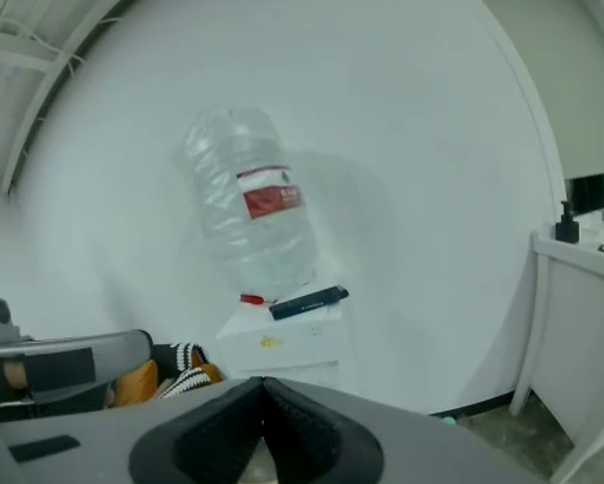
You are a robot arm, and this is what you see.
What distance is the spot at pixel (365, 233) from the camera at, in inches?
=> 25.9 inches from the camera.
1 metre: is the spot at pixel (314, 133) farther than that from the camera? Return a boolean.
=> False
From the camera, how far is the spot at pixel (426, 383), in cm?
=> I'd estimate 68.4 centimetres.
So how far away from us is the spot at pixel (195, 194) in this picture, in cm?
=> 44.4 centimetres from the camera.
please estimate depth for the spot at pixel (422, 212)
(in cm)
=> I'd estimate 62.2 centimetres.
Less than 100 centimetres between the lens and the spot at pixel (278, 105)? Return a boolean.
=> True
